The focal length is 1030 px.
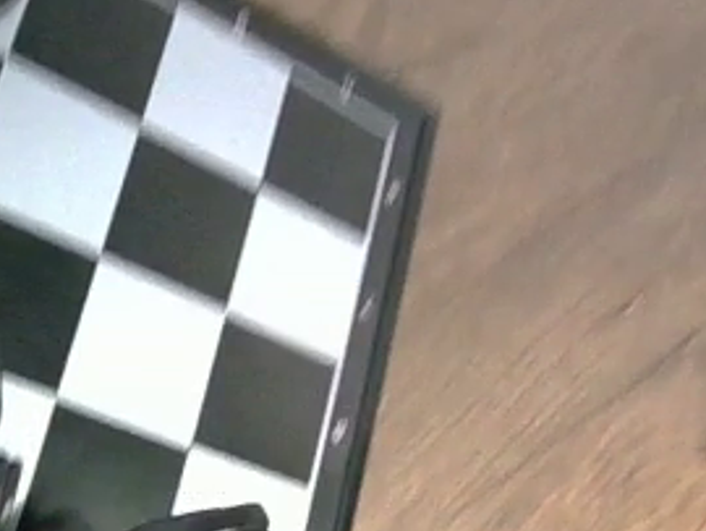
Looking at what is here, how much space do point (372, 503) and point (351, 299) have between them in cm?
5.4

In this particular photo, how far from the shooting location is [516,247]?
31.2 cm

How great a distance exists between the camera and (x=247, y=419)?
225 millimetres

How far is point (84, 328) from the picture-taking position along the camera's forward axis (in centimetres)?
20.6

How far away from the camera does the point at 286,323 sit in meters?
0.237

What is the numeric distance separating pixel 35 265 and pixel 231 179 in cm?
5.3

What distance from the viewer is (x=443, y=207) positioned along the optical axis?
0.976 ft

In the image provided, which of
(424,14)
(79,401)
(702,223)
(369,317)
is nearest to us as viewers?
(79,401)

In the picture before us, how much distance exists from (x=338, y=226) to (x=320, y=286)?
0.017 metres

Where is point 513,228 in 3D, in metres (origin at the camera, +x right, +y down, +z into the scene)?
(0.047, -0.010, 0.313)

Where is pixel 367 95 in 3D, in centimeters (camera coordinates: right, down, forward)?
(0.3, -4.2, 26.8)

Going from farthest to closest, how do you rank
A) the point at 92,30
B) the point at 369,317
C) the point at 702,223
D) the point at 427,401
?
the point at 702,223 > the point at 427,401 > the point at 369,317 > the point at 92,30

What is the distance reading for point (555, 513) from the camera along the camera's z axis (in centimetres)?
29.9

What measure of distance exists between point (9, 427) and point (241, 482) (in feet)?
0.177

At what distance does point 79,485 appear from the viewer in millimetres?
198

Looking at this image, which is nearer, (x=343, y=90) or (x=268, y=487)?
(x=268, y=487)

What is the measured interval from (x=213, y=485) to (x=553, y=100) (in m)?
0.180

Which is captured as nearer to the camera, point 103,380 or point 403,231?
point 103,380

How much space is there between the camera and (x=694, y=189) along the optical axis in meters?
0.370

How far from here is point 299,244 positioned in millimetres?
244

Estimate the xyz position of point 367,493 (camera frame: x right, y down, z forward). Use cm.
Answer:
(0.4, 5.8, 26.0)

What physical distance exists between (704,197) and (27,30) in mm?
249

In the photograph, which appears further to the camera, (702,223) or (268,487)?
(702,223)
